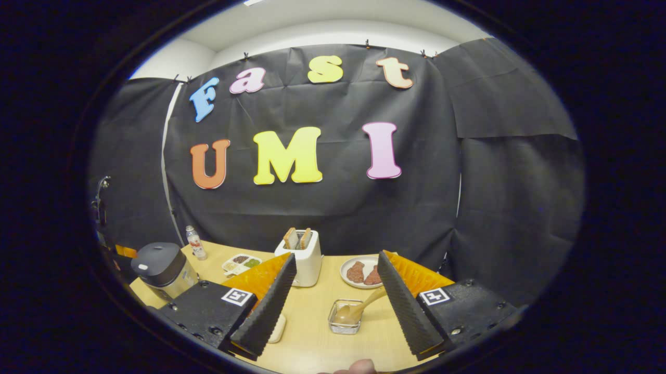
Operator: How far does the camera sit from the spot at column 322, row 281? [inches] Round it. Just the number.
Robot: 21
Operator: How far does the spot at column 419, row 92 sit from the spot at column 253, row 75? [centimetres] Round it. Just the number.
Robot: 101
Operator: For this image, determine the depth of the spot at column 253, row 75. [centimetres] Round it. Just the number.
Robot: 70
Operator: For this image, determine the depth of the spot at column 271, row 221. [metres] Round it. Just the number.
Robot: 0.82
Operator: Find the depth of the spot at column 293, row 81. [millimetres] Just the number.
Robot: 745
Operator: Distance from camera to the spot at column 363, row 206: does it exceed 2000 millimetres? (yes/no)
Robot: no
